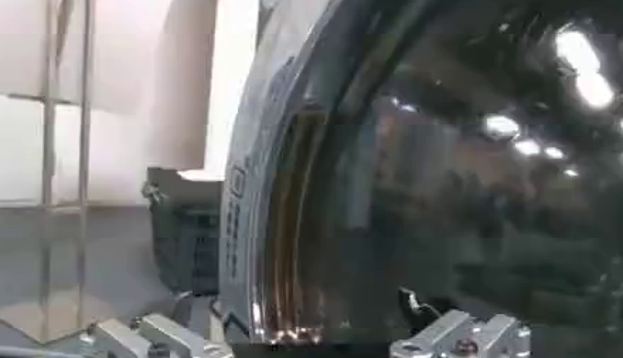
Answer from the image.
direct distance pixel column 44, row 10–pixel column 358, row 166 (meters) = 1.2
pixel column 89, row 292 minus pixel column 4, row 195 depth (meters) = -1.2
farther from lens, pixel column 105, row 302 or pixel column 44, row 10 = pixel column 105, row 302
